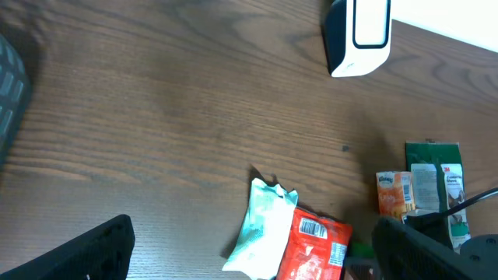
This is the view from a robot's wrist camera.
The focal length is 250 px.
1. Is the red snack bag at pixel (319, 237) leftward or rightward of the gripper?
right
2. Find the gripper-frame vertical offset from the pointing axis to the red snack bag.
213 mm down
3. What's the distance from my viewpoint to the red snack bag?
362 mm
